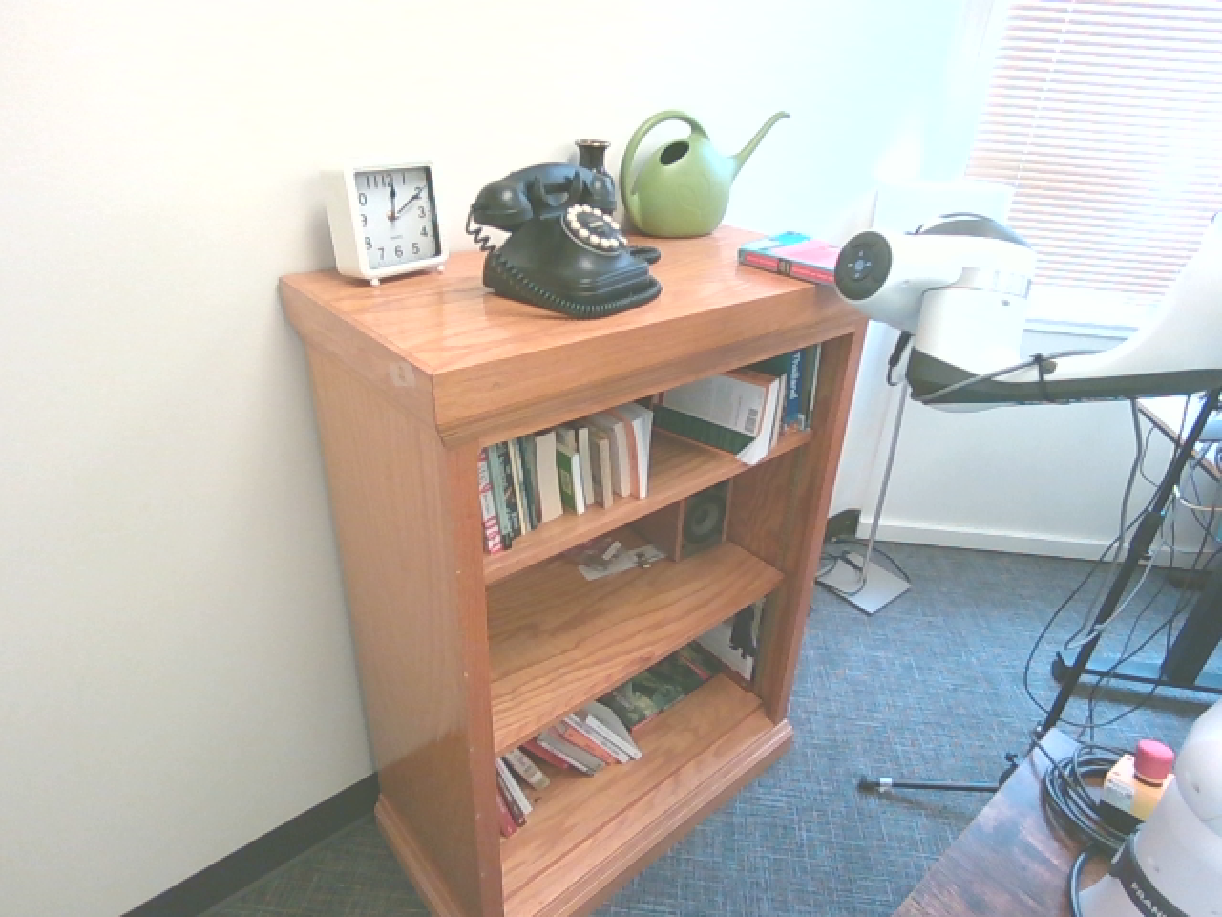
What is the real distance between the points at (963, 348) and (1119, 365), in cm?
12.9
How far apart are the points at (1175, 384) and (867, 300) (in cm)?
26.1
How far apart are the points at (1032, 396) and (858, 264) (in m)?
0.20
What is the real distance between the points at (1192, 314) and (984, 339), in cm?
16.3
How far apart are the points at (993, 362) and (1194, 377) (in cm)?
15.3
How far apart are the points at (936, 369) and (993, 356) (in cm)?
5.0
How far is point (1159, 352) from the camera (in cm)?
60.3
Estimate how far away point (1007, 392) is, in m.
0.70
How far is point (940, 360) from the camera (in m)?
0.73
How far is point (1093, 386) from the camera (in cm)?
64.6
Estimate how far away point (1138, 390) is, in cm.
62.5
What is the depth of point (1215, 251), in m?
0.57
